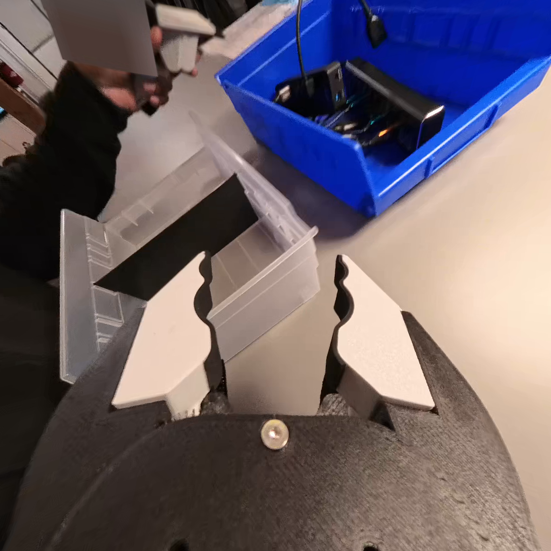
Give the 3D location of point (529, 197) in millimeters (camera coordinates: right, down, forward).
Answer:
(230, -70, 209)

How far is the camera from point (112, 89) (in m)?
0.323

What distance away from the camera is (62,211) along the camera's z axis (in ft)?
0.990

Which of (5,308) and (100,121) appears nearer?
(5,308)

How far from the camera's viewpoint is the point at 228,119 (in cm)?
46.3

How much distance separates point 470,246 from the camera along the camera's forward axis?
209mm

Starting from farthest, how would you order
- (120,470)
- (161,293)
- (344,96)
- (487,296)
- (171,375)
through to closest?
(344,96) → (487,296) → (161,293) → (171,375) → (120,470)

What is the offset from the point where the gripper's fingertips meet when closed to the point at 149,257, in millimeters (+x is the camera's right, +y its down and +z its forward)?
(-141, -7, 107)

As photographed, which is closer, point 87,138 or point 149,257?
point 149,257

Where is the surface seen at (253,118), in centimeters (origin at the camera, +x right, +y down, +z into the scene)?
(-3.0, -21.4, 31.6)

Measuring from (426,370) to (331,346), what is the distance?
1.12 inches

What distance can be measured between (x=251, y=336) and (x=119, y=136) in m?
0.725

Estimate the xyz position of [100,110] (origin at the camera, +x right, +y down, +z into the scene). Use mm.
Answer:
(-254, -240, 336)

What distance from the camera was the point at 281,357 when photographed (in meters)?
0.225

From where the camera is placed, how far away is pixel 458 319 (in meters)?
0.189

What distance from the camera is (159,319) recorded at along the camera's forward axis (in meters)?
0.085

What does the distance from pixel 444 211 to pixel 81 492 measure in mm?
298

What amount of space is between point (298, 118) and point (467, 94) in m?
0.218

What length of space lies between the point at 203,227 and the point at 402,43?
0.338 meters

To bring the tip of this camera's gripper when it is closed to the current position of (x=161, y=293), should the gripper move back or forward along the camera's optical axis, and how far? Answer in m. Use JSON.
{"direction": "back", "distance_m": 0.056}

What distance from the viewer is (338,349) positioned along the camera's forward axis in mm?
75

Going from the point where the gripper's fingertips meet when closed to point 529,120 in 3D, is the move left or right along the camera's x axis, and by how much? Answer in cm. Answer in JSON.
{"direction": "right", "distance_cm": 26.6}

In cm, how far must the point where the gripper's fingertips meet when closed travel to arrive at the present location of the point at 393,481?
12.4

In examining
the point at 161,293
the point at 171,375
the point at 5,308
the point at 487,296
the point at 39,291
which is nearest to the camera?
the point at 171,375

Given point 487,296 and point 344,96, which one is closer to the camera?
point 487,296

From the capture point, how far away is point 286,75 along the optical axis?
1.164 ft

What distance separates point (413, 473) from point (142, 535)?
0.163 feet
